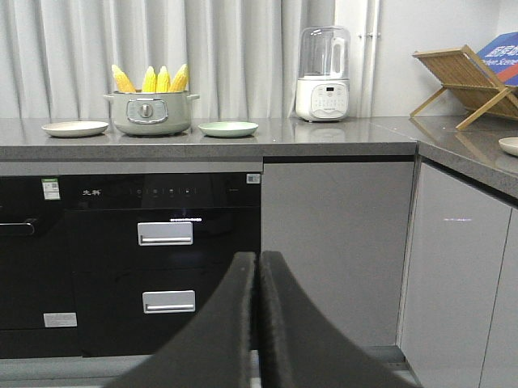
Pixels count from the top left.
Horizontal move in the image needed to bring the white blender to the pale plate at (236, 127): left.
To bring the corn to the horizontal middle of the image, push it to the right.
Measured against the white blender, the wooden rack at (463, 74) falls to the right in the image.
